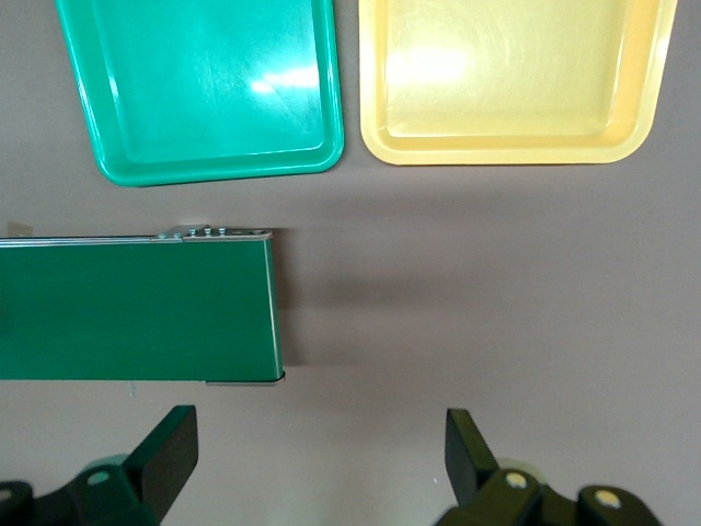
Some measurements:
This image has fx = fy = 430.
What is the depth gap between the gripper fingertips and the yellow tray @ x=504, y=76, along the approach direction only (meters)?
0.260 m

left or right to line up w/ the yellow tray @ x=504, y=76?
right

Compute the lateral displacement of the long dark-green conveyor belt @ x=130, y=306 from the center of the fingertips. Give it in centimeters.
left 20.8 cm

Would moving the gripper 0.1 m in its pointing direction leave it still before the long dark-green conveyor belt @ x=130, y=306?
yep

